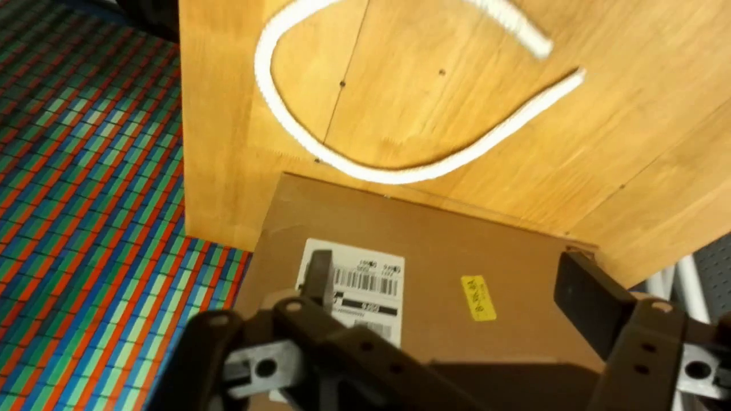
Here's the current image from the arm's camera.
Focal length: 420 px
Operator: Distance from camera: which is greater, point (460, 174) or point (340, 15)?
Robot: My answer is point (460, 174).
